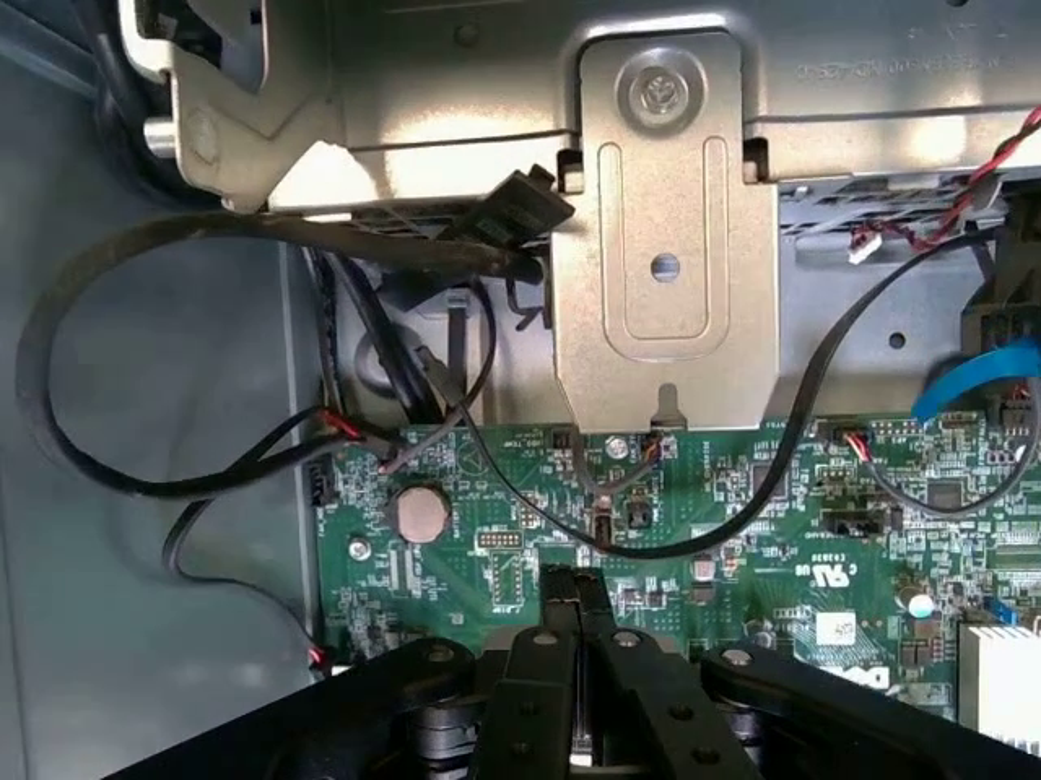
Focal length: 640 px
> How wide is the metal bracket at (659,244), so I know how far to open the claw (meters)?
It measures about 0.047 meters.
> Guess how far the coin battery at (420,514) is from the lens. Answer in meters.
0.226 meters.
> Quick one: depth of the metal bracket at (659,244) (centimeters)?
Its depth is about 13.6 centimeters.
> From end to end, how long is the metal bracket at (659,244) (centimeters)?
I'd put the metal bracket at (659,244) at 7.2 centimeters.
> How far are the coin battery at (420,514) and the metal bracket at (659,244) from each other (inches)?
Just about 5.2 inches.
